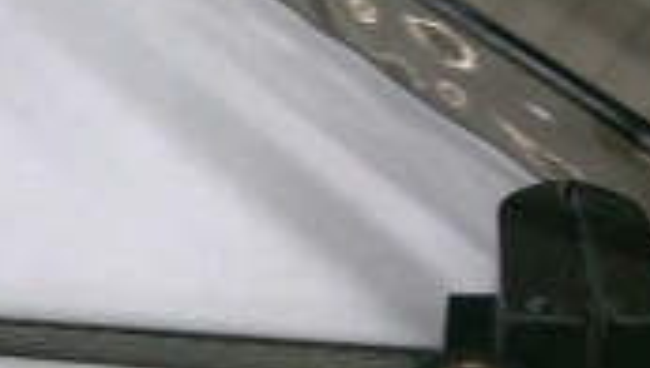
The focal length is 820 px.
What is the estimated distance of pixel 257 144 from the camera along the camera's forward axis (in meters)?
0.13

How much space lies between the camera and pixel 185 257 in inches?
4.92

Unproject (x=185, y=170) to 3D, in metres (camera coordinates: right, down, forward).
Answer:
(-0.020, -0.002, 0.131)

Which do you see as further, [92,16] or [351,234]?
[92,16]

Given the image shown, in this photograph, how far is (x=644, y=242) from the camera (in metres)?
0.08

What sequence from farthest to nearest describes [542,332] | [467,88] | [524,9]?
1. [524,9]
2. [467,88]
3. [542,332]

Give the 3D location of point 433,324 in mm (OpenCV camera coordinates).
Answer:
(15, 20, 114)

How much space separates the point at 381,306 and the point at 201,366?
0.085 feet

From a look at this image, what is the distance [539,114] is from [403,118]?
32mm

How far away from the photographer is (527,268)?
78 millimetres

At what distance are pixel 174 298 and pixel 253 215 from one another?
1.6 centimetres

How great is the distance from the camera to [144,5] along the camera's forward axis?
14.5cm

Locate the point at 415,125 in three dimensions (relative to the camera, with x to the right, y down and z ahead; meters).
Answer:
(0.014, -0.009, 0.127)

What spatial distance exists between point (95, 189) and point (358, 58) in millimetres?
45

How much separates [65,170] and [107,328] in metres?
0.03

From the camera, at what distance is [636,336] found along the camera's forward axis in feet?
0.22

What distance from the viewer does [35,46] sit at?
145 mm

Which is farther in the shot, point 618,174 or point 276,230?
point 276,230

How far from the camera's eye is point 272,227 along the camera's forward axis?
0.409 feet

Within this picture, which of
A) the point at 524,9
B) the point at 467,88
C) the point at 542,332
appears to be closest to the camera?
the point at 542,332

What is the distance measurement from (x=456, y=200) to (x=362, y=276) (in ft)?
0.06

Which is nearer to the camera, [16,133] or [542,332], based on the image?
[542,332]

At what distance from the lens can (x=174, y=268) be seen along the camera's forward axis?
0.12 meters
